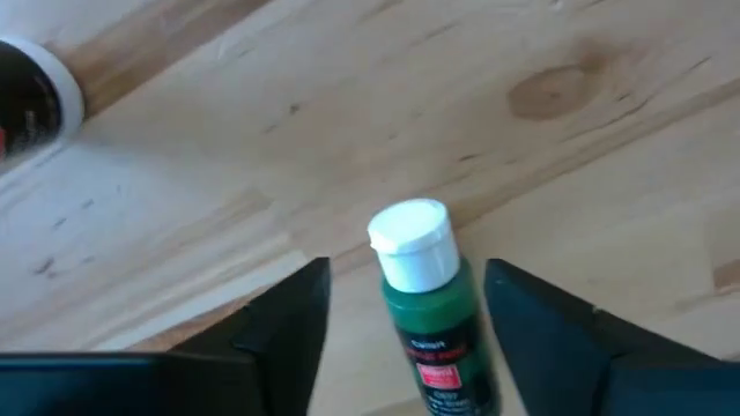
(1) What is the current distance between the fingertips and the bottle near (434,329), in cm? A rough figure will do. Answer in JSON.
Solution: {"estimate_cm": 3}
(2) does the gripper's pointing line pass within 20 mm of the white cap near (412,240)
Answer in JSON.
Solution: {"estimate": true}
